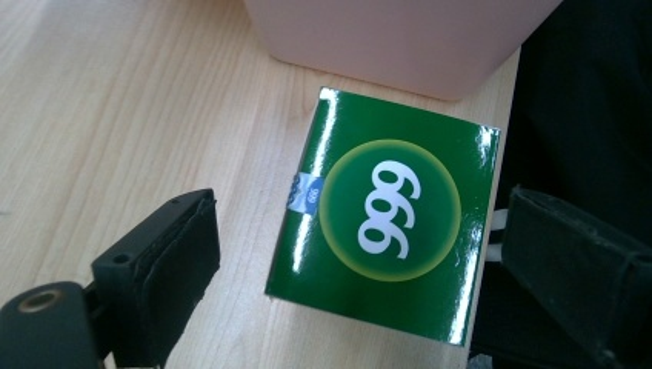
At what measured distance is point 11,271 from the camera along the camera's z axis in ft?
0.659

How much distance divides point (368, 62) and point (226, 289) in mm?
160

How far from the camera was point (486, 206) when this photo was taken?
0.428ft

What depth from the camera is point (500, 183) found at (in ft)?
0.730

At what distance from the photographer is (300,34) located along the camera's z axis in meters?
0.189

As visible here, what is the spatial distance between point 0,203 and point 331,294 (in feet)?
0.739

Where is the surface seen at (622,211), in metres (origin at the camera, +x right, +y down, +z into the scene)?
(0.185, 0.017, 0.208)

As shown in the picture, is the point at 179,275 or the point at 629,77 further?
the point at 629,77

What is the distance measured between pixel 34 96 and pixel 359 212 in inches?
9.42

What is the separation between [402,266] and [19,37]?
296mm

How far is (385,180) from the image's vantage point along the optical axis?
13.0cm

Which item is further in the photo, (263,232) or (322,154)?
(263,232)

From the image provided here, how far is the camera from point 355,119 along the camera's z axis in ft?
0.447

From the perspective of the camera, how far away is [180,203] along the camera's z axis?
0.084 meters

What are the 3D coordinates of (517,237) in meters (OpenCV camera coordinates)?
(0.049, 0.014, 0.086)

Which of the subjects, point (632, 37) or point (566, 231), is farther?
point (632, 37)

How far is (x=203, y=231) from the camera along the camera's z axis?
0.280 feet

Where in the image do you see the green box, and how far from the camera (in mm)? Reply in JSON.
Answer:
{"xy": [389, 234], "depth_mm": 126}
